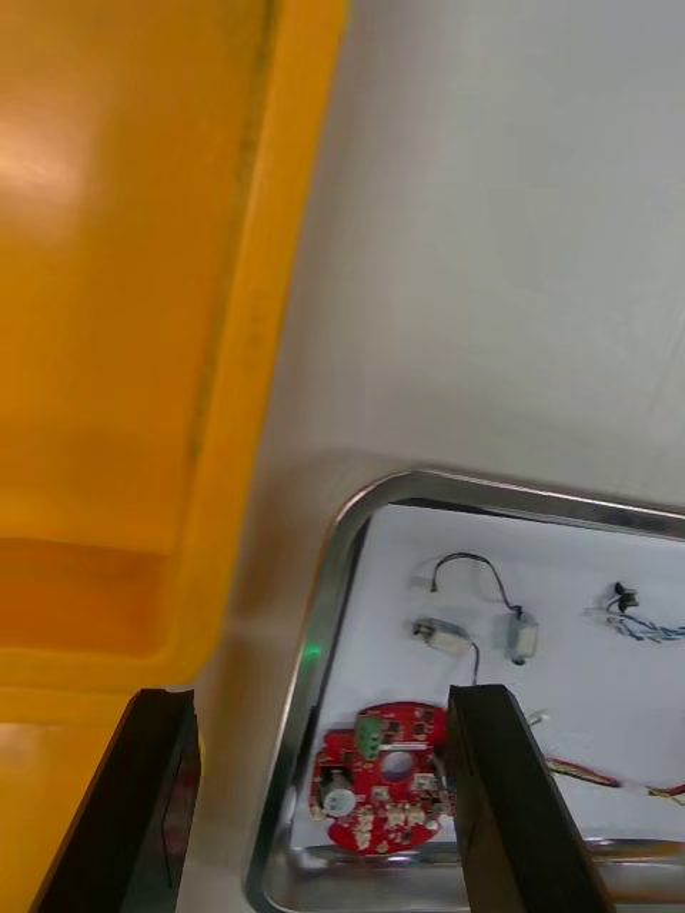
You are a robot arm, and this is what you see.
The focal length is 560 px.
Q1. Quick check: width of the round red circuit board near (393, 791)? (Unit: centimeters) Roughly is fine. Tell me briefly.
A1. The round red circuit board near (393, 791) measures 7cm across.

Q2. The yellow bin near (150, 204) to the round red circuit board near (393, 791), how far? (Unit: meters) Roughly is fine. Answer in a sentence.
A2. A straight line from the yellow bin near (150, 204) to the round red circuit board near (393, 791) would be 0.31m long.

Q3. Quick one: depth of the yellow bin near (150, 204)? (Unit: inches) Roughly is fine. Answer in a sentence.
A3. From the viewpoint of this photo, the yellow bin near (150, 204) is 8in away.

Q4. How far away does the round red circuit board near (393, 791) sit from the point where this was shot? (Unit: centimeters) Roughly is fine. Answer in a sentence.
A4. The depth of the round red circuit board near (393, 791) is 30cm.

